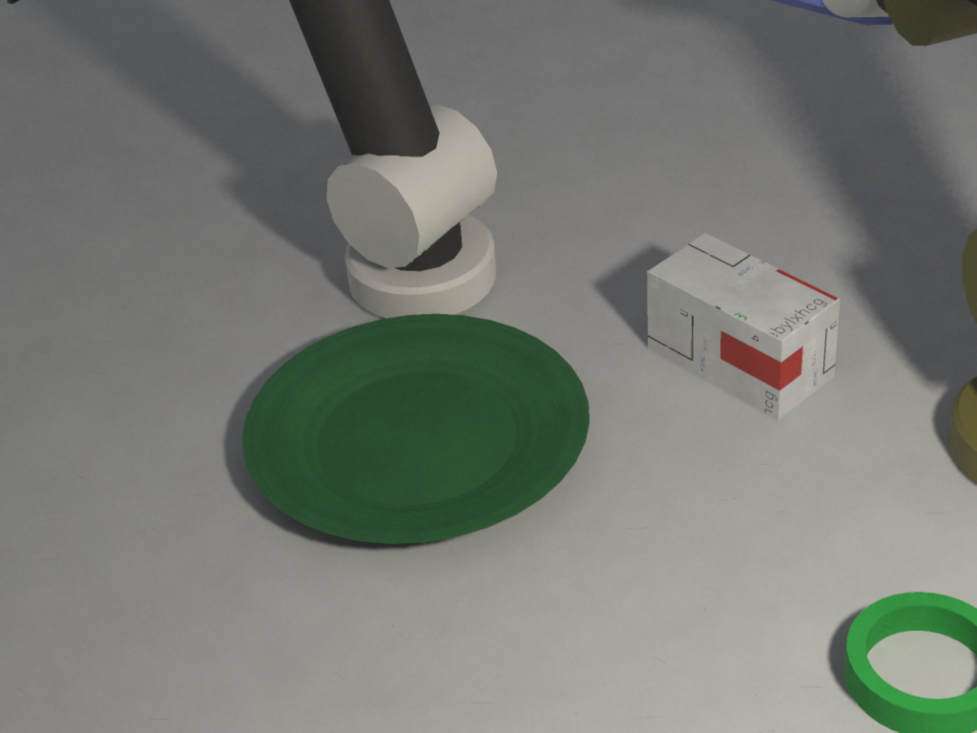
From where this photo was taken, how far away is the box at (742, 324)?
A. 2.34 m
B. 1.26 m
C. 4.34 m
B.
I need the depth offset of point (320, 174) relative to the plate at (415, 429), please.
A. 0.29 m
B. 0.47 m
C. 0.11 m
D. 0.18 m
A.
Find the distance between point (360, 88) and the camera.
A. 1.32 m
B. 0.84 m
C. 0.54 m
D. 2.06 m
A.
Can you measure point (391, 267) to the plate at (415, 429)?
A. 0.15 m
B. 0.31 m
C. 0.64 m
A.
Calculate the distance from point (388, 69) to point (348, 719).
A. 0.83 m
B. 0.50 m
B.
